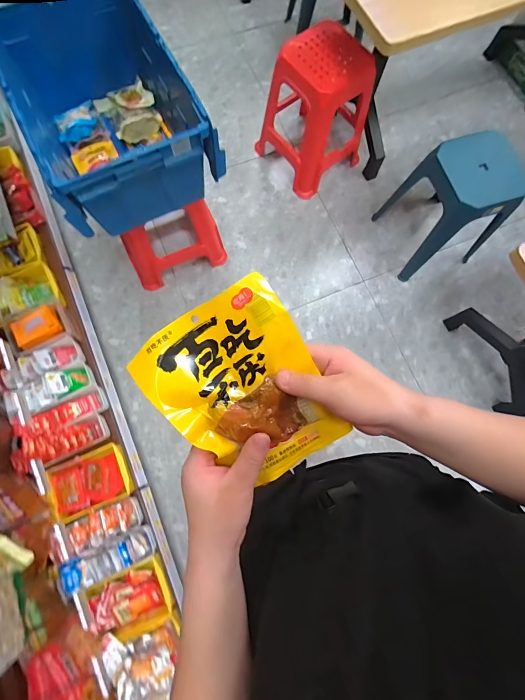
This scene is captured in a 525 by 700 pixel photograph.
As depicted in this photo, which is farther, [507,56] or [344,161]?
[507,56]

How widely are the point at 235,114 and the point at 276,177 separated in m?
0.444

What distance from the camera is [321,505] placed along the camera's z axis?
0.423 m

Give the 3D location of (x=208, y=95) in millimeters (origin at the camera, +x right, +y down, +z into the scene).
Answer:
(-291, -1376, 1838)

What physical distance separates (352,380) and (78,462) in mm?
1130

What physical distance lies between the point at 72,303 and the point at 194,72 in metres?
1.488

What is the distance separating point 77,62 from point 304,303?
1182 mm

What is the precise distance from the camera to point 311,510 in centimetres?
42.3

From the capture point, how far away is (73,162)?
1100 millimetres

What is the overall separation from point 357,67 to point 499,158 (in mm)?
647

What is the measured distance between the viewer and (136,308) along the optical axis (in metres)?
1.525

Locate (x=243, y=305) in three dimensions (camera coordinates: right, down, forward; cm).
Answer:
(-1.7, -4.1, 31.0)

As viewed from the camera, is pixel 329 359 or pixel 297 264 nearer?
pixel 329 359

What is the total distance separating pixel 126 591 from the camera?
1.066m

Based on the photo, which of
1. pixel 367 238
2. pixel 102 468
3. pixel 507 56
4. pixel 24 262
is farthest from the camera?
pixel 507 56

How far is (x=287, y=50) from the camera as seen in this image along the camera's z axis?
1.302 metres

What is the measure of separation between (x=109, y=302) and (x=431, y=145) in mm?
1824

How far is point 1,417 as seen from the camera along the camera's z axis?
1.066 meters

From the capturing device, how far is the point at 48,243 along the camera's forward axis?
1412mm

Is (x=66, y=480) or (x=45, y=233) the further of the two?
(x=45, y=233)

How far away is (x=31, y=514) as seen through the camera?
3.714 ft

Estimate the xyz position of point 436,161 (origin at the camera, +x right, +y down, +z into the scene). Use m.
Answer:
(0.632, -0.685, 1.233)

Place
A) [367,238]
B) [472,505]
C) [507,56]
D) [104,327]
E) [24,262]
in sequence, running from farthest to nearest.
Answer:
[507,56] → [367,238] → [104,327] → [24,262] → [472,505]
